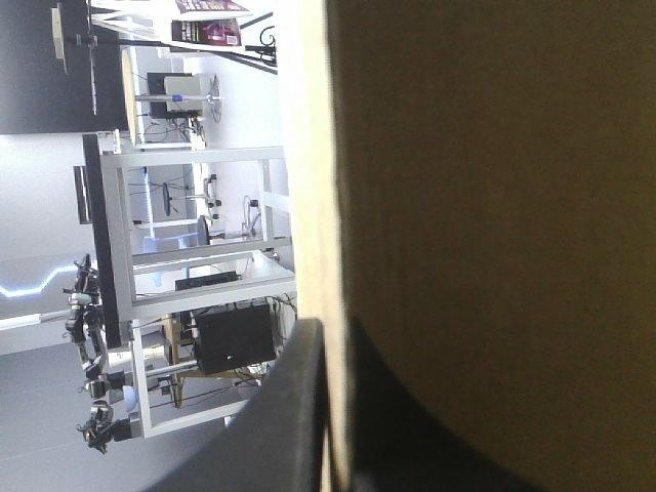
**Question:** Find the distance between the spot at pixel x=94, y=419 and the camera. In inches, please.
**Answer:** Approximately 103.5 inches.

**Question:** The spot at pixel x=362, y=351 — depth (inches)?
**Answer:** It's roughly 3.8 inches from the lens.

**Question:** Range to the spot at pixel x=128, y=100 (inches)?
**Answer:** Maybe 164.6 inches.

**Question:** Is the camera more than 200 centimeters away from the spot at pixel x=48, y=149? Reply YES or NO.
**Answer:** YES

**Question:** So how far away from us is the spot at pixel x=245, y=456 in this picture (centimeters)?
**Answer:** The spot at pixel x=245, y=456 sits about 6.6 centimeters away.

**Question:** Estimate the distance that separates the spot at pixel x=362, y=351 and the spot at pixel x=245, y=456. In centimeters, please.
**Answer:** Looks like 3.5 centimeters.

